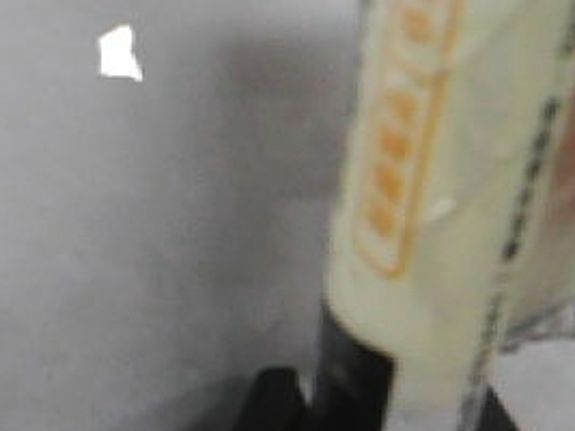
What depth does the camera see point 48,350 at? 11.4 centimetres from the camera.
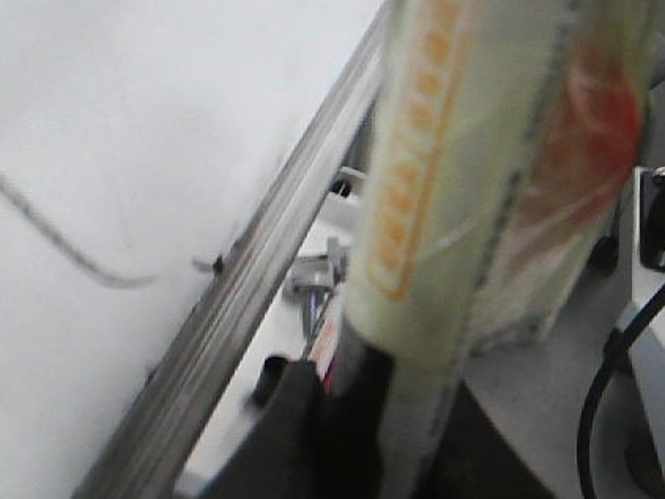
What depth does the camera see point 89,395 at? 19.6 centimetres from the camera.
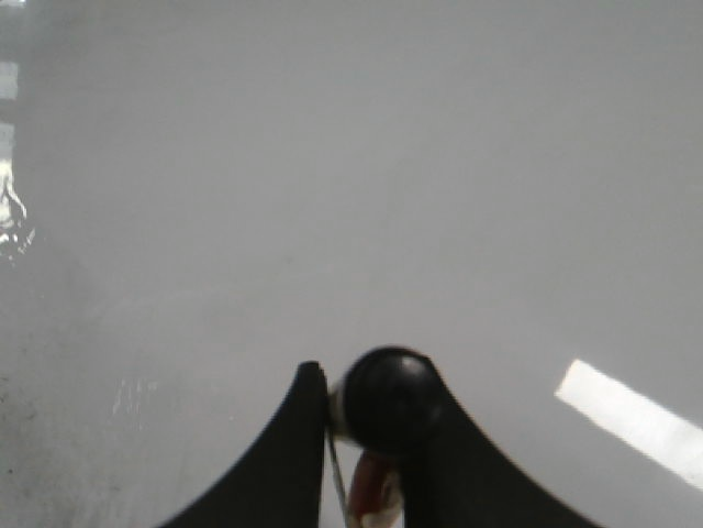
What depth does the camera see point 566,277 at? 27.1 centimetres from the camera.
